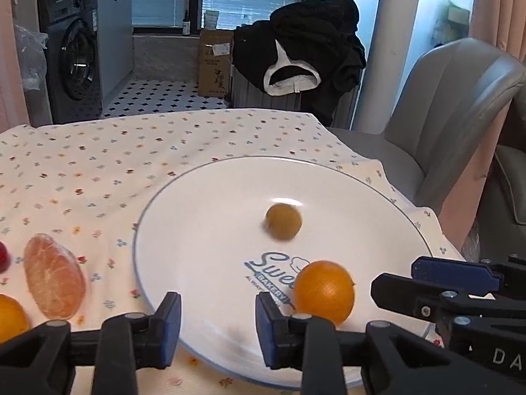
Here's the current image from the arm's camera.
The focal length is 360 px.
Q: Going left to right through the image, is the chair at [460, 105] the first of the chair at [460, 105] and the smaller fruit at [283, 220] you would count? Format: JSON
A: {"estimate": "no"}
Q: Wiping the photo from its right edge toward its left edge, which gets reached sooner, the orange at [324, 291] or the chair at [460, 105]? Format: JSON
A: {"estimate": "the chair"}
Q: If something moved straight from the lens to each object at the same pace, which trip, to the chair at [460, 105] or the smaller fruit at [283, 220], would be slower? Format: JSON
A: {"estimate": "the chair"}
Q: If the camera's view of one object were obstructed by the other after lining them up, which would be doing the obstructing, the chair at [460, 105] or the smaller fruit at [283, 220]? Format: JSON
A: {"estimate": "the smaller fruit"}
